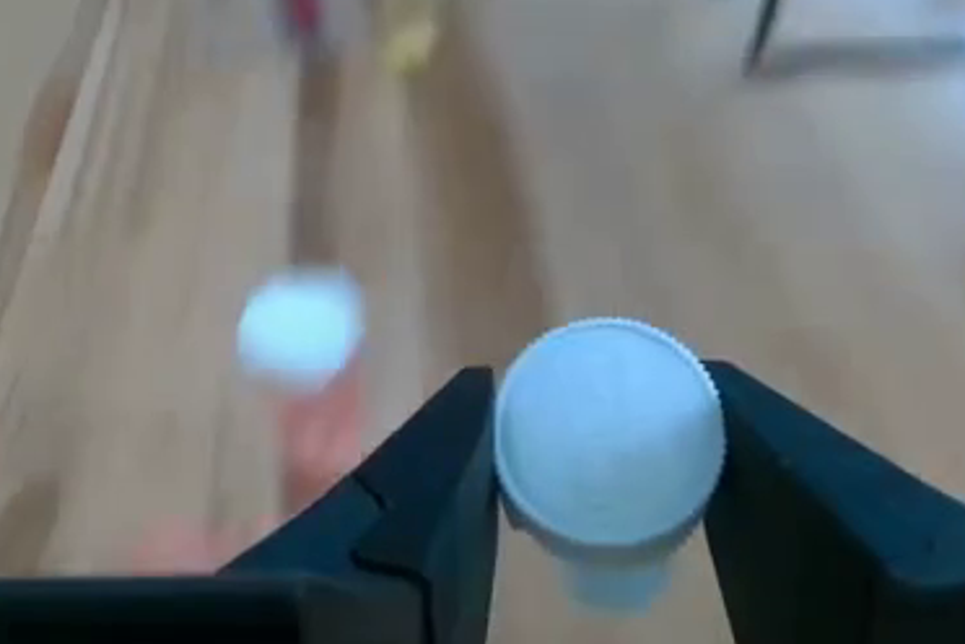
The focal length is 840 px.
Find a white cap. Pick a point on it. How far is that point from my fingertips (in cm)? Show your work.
Where the fingertips would meet: pixel (602, 398), depth ≈ 10.9 cm
White cap: pixel (605, 401), depth ≈ 9.2 cm
Forward = object depth - fingertip depth = 9.2 - 10.9 = -1.7 cm
Right of the fingertips ≈ -0.1 cm
Down from the fingertips ≈ -0.3 cm
Total distance = √(forward² + right² + down²) = √((-1.7)² + (-0.1)² + (-0.3)²) = 1.7 cm
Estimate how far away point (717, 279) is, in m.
0.294
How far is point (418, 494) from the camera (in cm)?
7.1
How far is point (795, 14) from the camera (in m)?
0.416
